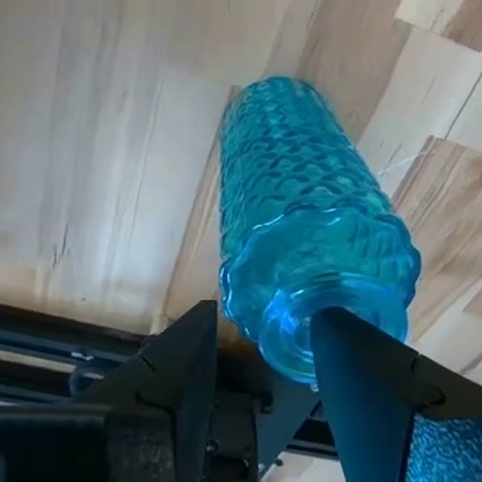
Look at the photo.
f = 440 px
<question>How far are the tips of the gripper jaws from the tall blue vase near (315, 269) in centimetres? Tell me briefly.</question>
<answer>About 2.1 cm from the tall blue vase near (315, 269).</answer>
